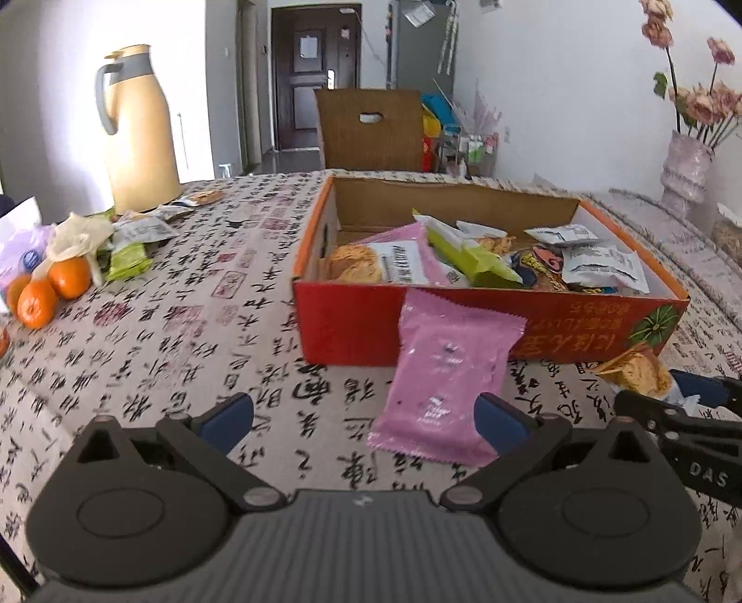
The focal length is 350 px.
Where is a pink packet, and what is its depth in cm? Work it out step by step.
Pixel: (445, 381)
Edges: (429, 459), (469, 307)
Size in pixels = sqrt((469 - 429)**2 + (459 - 307)**2) = 157 px
Physical size ~ 8.8 cm
Distance from the camera = focal length * physical size / size in pixels = 350 * 8.8 / 157 = 19.6 cm
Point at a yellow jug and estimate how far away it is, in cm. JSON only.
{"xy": [139, 135], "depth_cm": 43.2}
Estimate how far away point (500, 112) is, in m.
1.711
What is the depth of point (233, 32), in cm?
225.4
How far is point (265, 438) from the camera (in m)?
0.189
